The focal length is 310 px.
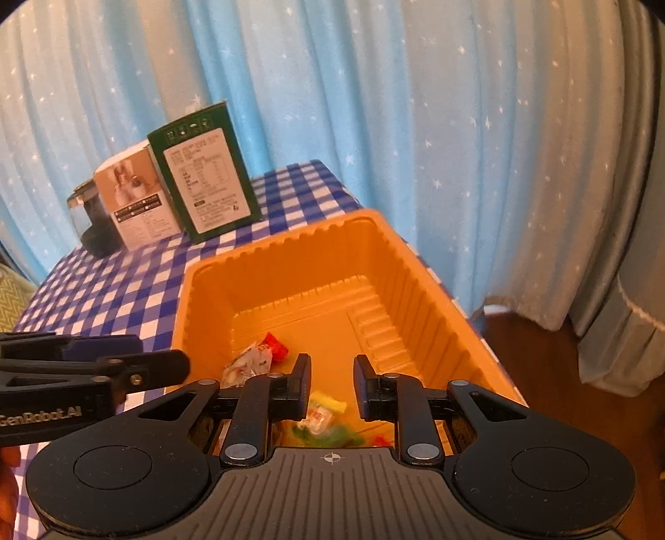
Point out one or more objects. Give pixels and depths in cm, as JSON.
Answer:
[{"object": "white packet", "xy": [247, 360], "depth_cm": 23.4}]

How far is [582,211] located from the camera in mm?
702

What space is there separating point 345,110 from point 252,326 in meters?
0.595

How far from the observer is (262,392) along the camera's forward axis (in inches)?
3.34

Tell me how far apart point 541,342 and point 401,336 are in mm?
1096

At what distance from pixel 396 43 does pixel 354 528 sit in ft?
2.493

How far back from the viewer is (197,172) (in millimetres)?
407

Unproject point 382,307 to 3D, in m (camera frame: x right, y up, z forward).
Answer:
(0.050, -0.020, 0.301)

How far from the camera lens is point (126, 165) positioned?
0.429m

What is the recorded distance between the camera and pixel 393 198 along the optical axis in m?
0.792

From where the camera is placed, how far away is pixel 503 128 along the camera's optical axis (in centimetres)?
63.5

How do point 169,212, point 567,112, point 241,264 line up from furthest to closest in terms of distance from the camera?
point 567,112 > point 169,212 > point 241,264

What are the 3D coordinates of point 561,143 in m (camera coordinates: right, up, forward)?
(0.668, 0.415, 0.645)

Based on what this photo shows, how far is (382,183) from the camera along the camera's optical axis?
2.539ft

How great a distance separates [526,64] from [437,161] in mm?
386

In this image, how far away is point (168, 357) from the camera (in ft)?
0.451

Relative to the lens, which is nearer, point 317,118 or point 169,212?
point 169,212

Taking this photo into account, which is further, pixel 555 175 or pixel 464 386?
pixel 555 175
